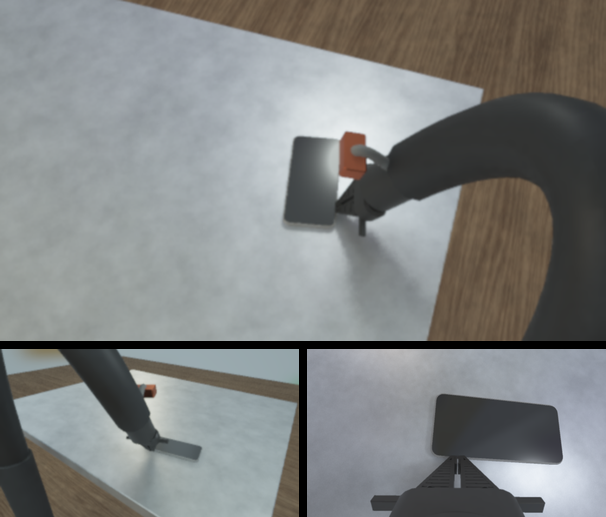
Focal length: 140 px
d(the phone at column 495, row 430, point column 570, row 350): 0.19 m
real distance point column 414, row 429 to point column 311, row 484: 0.11 m
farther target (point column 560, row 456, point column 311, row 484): Point column 560, row 456
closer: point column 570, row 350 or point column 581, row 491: Point column 581, row 491
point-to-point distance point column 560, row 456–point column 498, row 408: 0.09 m
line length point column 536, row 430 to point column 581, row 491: 0.09 m
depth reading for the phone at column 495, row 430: 0.16 m
